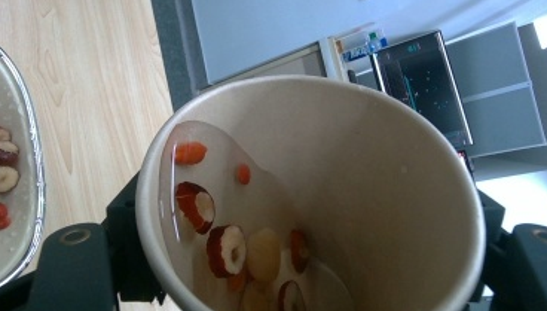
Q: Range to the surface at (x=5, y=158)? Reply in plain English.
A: The distance between the lens and the surface at (x=5, y=158) is 16.1 centimetres.
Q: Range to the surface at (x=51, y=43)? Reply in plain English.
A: The distance between the lens and the surface at (x=51, y=43) is 33.1 centimetres.
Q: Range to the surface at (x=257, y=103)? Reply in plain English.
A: The distance between the lens and the surface at (x=257, y=103) is 9.9 centimetres.
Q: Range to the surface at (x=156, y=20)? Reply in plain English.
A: The distance between the lens and the surface at (x=156, y=20) is 150.8 centimetres.
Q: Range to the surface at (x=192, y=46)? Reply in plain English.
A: The distance between the lens and the surface at (x=192, y=46) is 168.5 centimetres.
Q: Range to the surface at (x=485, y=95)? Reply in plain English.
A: The distance between the lens and the surface at (x=485, y=95) is 190.5 centimetres.
